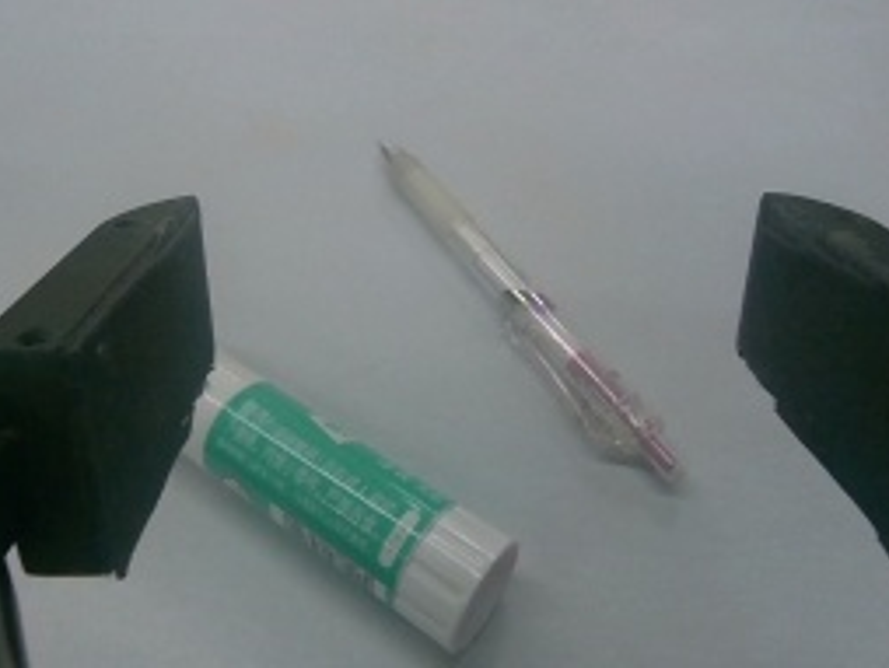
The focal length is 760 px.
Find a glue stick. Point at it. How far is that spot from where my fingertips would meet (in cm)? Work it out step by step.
Where the fingertips would meet: pixel (481, 306), depth ≈ 11.2 cm
Glue stick: pixel (432, 557), depth ≈ 15.1 cm
Forward = object depth - fingertip depth = 15.1 - 11.2 = 3.9 cm
Right of the fingertips ≈ -0.7 cm
Down from the fingertips ≈ 5.3 cm
Distance = sqrt(forward^2 + right^2 + down^2) = sqrt(3.9^2 + (-0.7)^2 + 5.3^2) = 6.6 cm
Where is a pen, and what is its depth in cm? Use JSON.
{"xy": [621, 428], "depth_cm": 18.4}
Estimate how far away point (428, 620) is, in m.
0.149
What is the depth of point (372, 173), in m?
0.268
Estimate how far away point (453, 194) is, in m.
0.258
